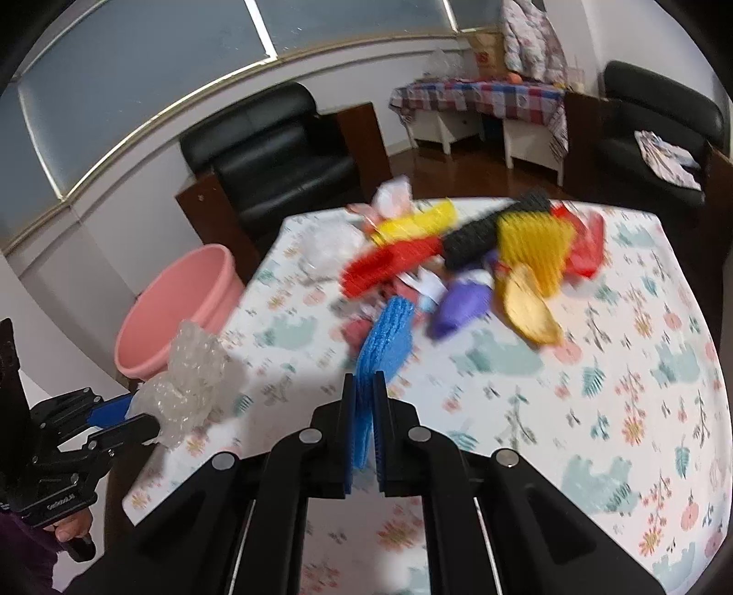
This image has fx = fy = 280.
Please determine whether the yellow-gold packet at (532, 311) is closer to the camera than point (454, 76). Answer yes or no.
yes
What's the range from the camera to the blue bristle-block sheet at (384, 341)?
around 5.1 inches
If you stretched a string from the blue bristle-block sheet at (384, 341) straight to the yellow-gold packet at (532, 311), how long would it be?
around 5.3 inches
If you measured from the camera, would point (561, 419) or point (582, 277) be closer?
point (561, 419)
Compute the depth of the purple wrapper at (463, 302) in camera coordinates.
around 7.4 inches
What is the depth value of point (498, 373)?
around 6.9 inches
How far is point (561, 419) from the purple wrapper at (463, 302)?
around 4.2 inches
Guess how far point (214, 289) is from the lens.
around 10.7 inches
